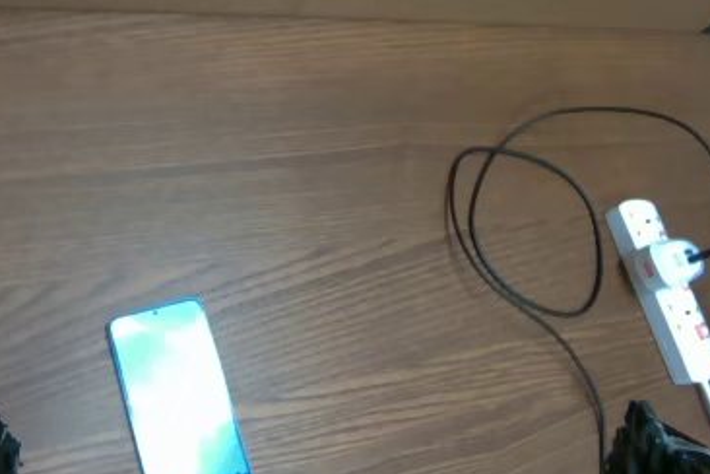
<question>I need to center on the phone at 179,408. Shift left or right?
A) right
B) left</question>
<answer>B</answer>
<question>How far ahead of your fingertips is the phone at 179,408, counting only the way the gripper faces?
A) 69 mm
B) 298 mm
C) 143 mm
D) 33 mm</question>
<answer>B</answer>
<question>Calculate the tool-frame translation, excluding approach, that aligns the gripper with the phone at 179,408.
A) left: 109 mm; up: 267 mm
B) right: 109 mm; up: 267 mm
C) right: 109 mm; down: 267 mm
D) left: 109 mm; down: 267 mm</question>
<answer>D</answer>
